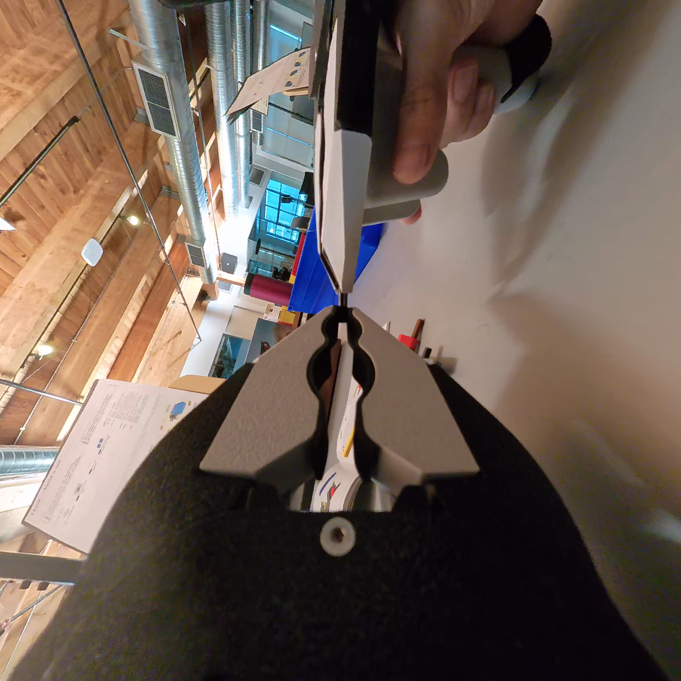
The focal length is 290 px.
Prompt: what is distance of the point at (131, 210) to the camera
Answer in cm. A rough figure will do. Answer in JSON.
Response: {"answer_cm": 422}

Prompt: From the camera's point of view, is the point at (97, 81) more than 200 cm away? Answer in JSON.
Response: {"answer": true}

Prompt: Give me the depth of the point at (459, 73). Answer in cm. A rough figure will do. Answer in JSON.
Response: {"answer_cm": 13}

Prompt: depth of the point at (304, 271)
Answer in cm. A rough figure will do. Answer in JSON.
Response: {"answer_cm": 48}

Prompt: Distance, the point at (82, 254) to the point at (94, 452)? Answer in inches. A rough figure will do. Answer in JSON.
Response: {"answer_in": 138}

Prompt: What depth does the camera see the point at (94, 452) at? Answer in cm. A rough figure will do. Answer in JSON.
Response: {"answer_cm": 55}

